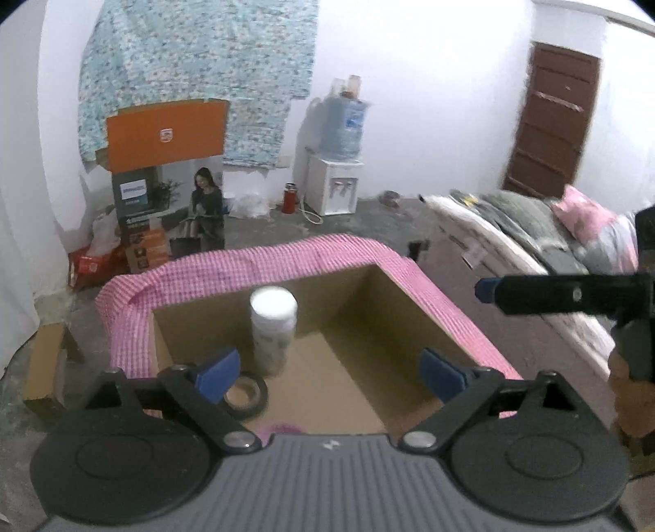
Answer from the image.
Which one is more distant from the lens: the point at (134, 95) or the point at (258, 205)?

the point at (258, 205)

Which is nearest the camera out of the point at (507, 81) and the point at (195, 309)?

the point at (195, 309)

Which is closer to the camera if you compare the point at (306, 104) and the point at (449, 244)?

the point at (449, 244)

